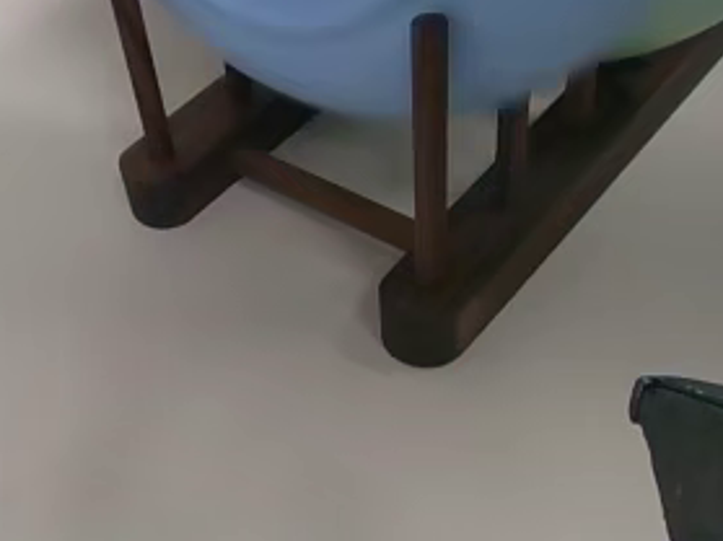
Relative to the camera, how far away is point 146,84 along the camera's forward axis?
271 millimetres

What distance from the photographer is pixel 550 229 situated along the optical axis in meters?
0.269

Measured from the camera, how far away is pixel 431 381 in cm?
25.2

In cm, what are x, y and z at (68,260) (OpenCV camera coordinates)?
(-8.4, -0.3, 28.7)

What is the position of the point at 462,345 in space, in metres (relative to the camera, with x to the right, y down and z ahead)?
(0.024, 0.019, 0.253)

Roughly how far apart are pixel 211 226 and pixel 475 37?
108mm

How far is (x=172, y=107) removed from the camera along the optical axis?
1.082 ft

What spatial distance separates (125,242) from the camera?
0.290m

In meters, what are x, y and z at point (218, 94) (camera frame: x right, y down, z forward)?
(-0.042, -0.052, 0.302)

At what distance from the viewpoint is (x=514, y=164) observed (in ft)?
0.859

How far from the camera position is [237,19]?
0.239 m

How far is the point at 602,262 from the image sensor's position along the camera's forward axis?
28.1 centimetres

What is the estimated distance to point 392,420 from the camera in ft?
0.802
